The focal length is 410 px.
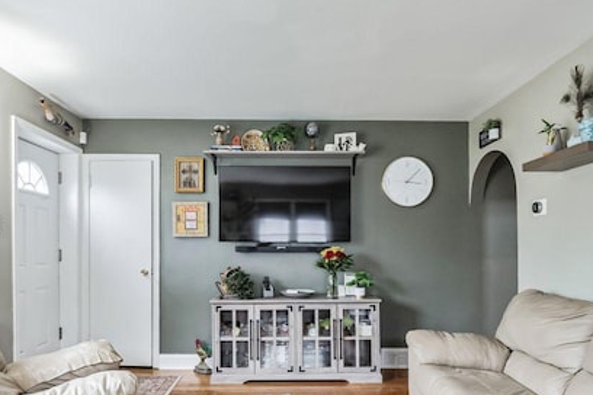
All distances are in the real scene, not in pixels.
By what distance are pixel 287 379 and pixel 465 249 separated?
86.0 inches

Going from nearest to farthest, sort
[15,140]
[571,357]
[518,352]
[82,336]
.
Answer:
1. [571,357]
2. [518,352]
3. [15,140]
4. [82,336]

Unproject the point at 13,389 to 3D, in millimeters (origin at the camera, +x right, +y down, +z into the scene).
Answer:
(-1259, 859, 1721)

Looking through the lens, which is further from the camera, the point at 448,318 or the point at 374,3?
the point at 448,318

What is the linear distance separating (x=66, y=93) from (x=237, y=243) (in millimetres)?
1927

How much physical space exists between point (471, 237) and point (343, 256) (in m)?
1.39

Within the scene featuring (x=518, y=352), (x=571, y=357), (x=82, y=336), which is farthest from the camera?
(x=82, y=336)

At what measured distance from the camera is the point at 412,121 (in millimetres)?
4237

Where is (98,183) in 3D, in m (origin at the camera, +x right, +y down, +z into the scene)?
(-1.94, -0.12, 3.98)

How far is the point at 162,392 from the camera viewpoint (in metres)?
3.19

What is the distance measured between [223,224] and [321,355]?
5.01 feet

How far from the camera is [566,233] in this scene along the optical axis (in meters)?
2.69

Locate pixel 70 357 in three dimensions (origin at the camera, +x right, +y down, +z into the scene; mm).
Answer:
(-1190, 848, 2056)

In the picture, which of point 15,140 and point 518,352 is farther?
point 15,140

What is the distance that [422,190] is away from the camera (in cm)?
415

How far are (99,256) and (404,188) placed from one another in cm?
308

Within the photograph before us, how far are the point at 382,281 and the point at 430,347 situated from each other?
1.50 m

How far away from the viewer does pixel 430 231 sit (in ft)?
13.6

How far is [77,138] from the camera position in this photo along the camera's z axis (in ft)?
12.9

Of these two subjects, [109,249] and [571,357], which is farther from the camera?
[109,249]

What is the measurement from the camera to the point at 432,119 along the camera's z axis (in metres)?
4.23

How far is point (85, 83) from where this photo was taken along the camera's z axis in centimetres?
319

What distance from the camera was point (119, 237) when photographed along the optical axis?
394cm
